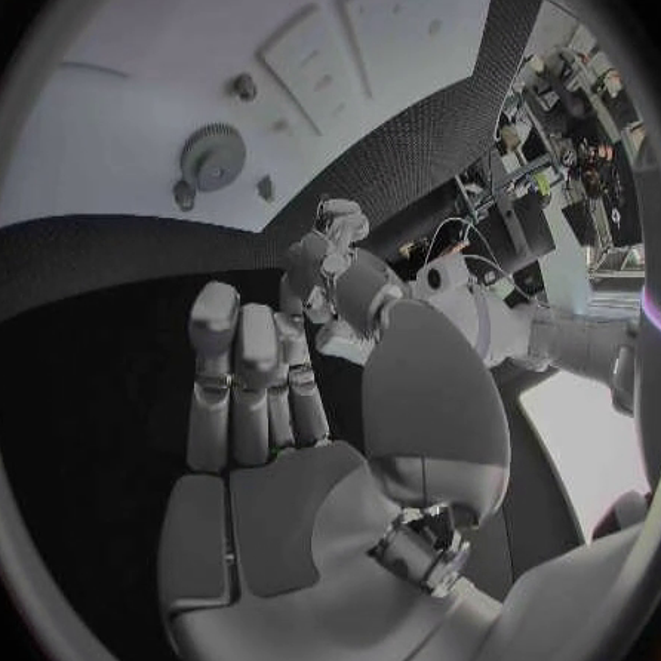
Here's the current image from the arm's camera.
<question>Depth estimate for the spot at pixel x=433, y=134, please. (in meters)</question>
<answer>~0.256 meters</answer>
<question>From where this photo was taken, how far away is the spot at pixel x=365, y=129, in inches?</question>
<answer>~8.0 inches</answer>
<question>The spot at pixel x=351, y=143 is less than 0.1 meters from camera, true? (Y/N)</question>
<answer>N</answer>
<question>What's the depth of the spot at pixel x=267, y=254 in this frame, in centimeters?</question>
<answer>~40.6 centimeters</answer>
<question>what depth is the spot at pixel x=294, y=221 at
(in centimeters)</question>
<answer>~34.5 centimeters</answer>
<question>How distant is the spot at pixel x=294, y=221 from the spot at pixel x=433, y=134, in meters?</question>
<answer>~0.285 meters</answer>
